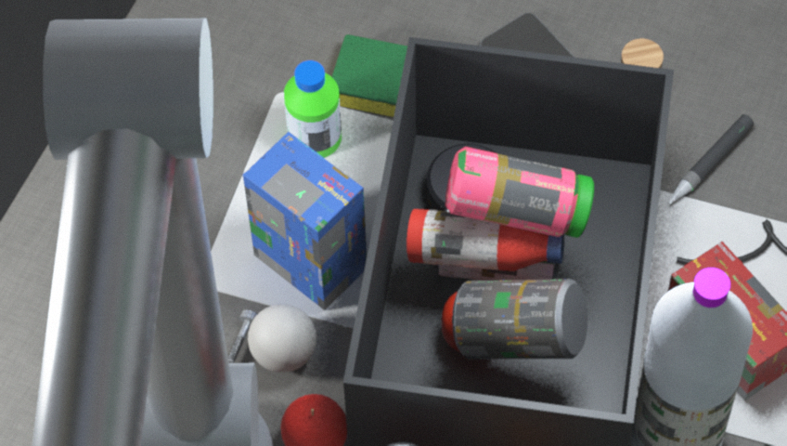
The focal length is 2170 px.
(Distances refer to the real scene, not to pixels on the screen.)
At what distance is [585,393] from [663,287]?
145 millimetres

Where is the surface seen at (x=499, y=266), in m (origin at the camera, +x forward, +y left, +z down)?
(2.080, -0.102, 0.041)

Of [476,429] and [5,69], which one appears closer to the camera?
[476,429]

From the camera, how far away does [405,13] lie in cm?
235.2

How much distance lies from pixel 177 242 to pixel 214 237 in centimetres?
53.2

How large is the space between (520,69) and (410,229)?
0.643 feet

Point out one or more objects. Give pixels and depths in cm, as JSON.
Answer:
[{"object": "box", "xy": [306, 220], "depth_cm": 203.7}]

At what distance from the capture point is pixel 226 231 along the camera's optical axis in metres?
2.215

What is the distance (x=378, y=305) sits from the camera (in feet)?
6.882

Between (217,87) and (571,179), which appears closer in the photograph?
(571,179)

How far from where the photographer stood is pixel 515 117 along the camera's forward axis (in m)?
2.208

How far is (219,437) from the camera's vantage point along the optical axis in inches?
76.68

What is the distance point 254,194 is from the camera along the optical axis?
2.079 metres

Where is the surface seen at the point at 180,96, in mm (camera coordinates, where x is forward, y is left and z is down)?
(1519, 149, -89)

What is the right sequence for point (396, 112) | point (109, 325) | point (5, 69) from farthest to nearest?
point (5, 69), point (396, 112), point (109, 325)

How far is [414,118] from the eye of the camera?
2222 millimetres

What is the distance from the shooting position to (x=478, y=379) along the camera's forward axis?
2.124m

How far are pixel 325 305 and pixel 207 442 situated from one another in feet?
0.850
